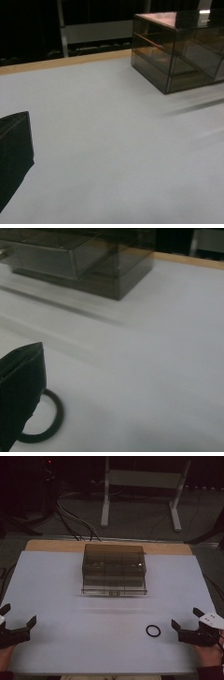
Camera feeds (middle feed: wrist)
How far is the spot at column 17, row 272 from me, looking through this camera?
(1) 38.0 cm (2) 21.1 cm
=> 1
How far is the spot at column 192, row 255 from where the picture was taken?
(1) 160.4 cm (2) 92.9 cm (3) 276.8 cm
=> 1
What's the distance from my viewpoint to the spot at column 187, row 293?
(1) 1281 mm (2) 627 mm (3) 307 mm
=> 3
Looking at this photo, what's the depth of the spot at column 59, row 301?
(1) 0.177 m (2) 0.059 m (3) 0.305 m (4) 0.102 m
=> 3
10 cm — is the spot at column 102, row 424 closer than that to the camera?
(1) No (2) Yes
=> 1
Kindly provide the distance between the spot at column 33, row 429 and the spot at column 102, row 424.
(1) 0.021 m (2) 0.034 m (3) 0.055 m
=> 3
